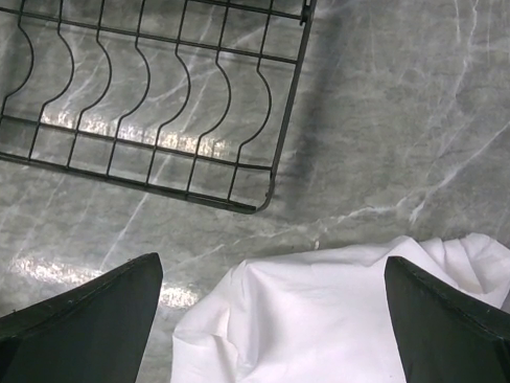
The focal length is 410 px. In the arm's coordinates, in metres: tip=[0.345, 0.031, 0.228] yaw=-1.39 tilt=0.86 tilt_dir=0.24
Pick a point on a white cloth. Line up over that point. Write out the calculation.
White cloth: at (290, 378)
Where the gripper would land: (299, 229)
Error right in the image ≈ -0.009 m
Error up in the image ≈ -0.131 m
Image right, in the arm's axes = (cos(yaw), sin(yaw)) = (cos(-1.39), sin(-1.39)) = (0.180, -0.984)
Image up, in the arm's axes = (-sin(yaw), cos(yaw)) = (0.984, 0.180)
Move = error right × image right + error up × image up = -0.009 × (0.180, -0.984) + (-0.131) × (0.984, 0.180) = (-0.131, -0.015) m
Goal = tip + move = (0.345, 0.031) + (-0.131, -0.015) = (0.214, 0.016) m
Distance to move = √((-0.131)² + (-0.015)²) = 0.132 m
Lined up already (within 0.02 m)? 0.132 ≥ 0.02, so no
